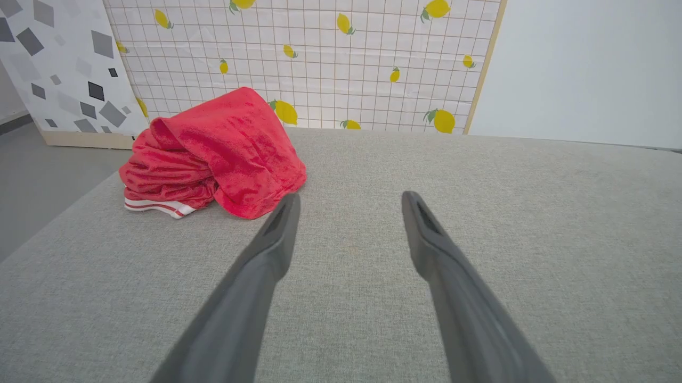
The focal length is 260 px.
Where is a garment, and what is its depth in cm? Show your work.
Position in the image: (213, 152)
Edges: (124, 198), (289, 138)
Size in pixels = sqrt((289 - 124)^2 + (198 - 138)^2) = 176 px
Actual size: about 17.6 cm
Distance = focal length * actual size / size in pixels = 260 * 17.6 / 176 = 26.0 cm
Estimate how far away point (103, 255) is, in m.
0.225
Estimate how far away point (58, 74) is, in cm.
90.8
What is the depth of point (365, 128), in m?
0.980
